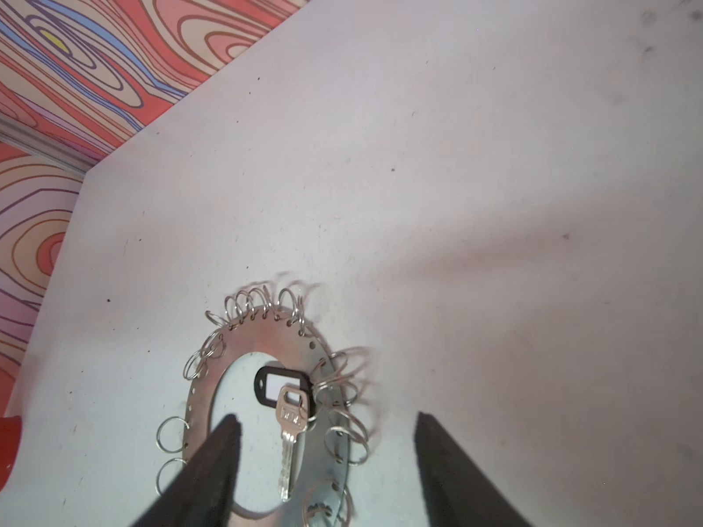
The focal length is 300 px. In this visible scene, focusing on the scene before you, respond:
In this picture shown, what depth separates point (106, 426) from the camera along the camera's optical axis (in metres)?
0.27

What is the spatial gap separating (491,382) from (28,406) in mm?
612

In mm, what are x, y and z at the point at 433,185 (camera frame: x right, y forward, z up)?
(44, 169, 40)

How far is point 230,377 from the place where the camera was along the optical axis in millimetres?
205

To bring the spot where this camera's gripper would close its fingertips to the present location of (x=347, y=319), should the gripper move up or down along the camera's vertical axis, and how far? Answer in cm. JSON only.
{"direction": "up", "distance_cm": 2.0}

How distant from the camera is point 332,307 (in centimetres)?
17.9

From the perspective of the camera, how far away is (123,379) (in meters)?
0.28

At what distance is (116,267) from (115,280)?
0.064ft

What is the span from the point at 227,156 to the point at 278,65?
0.10m

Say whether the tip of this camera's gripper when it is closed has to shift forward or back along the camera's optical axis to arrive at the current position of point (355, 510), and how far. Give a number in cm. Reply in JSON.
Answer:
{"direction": "forward", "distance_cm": 4.7}

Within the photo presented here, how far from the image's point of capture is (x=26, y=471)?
33.4 centimetres

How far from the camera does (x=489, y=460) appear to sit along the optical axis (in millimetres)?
123

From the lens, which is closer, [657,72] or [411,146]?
[657,72]

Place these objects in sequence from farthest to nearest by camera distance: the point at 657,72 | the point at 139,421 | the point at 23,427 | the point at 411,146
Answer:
the point at 23,427 → the point at 139,421 → the point at 411,146 → the point at 657,72

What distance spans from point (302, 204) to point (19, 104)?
64.5cm

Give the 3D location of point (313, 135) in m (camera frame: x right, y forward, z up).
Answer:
(-0.031, 0.232, 0.095)

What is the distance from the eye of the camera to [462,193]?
0.16 metres

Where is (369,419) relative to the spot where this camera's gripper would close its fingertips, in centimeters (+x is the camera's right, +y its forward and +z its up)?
(1.8, 5.6, -2.3)

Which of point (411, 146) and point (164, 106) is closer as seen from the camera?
point (411, 146)

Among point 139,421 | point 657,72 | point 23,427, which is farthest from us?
point 23,427

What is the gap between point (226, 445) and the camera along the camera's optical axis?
77 mm

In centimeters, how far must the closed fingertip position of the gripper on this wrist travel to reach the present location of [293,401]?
8.8

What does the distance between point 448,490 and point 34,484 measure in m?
0.51

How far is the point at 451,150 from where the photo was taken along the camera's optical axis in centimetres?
16.9

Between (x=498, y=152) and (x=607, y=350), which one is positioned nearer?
(x=607, y=350)

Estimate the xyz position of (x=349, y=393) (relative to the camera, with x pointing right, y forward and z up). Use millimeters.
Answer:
(-2, 159, -65)

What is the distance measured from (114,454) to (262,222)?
24.2 cm
